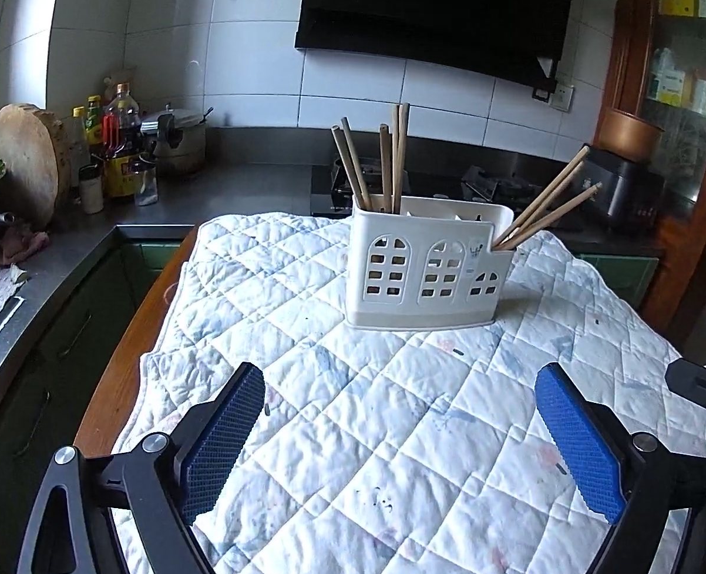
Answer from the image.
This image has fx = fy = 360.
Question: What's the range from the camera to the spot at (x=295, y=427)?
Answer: Looks like 0.298 m.

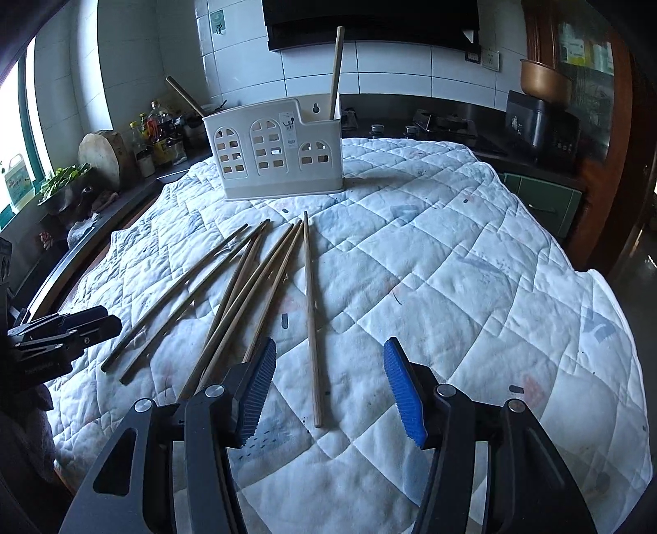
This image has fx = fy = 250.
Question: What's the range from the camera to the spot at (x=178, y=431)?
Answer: Looks like 0.061 m.

